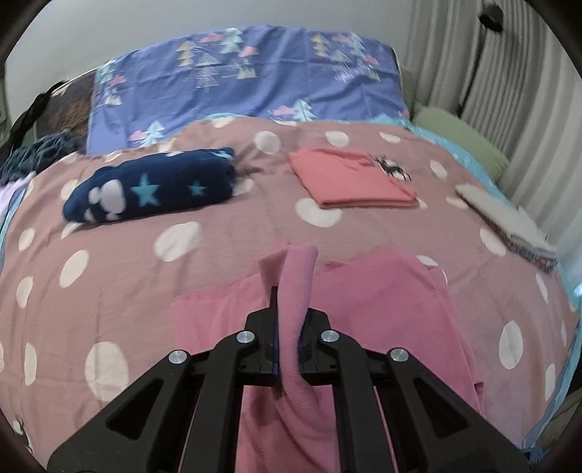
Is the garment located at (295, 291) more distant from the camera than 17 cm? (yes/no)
no
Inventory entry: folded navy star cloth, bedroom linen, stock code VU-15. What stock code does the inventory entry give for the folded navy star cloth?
The stock code is VU-15.
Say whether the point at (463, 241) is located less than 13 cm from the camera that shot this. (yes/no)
no
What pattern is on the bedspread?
Pale round spots
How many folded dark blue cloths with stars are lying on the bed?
There is one folded dark blue cloth with stars on the bed.
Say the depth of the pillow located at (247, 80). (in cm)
74.8 cm
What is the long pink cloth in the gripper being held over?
A bed
